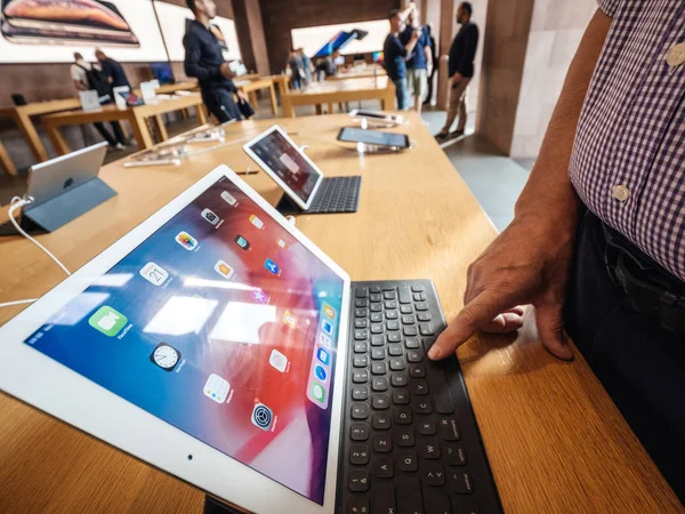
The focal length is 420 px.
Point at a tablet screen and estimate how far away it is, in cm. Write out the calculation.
Pixel: (216, 335)
Endpoints: (115, 264), (330, 419)
Size in the image = sqrt((330 - 115)^2 + (419 - 264)^2) = 265 px
Actual size: about 22.5 cm
Depth = focal length * actual size / size in the image = 420 * 22.5 / 265 = 35.7 cm
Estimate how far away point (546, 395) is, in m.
0.408
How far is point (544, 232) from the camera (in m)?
0.481
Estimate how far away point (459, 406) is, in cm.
39.8
